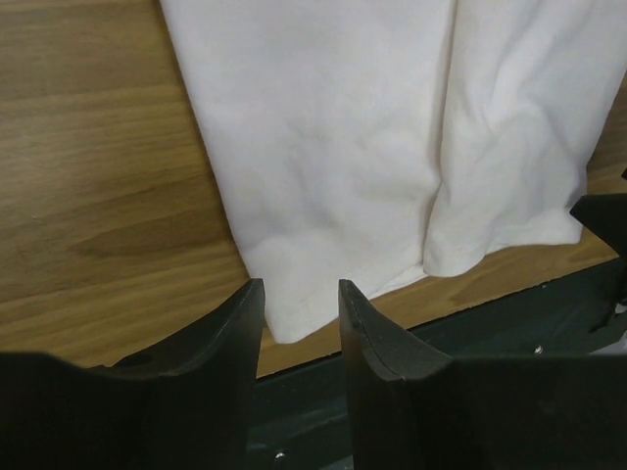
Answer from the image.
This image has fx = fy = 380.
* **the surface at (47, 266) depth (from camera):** 0.15 meters.
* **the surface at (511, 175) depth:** 0.19 meters.
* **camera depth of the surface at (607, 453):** 0.03 meters.
